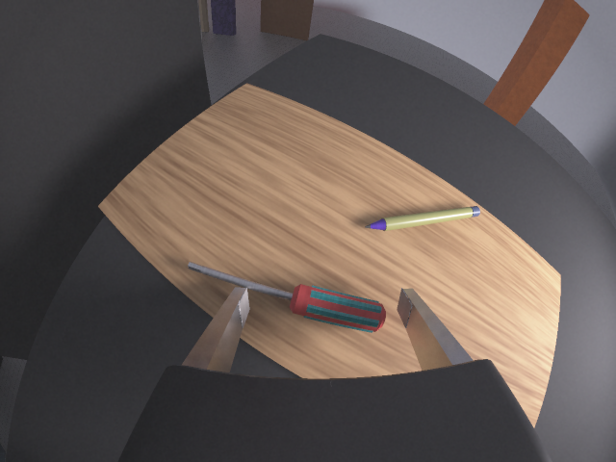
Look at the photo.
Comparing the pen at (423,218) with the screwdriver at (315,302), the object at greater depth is the pen.
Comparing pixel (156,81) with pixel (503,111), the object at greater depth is pixel (503,111).
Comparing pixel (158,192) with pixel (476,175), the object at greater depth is pixel (476,175).
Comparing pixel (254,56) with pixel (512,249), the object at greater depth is pixel (254,56).
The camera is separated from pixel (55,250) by 35.3cm.
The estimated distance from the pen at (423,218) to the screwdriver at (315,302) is 11.4cm.
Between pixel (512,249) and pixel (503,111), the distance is 226.3cm.
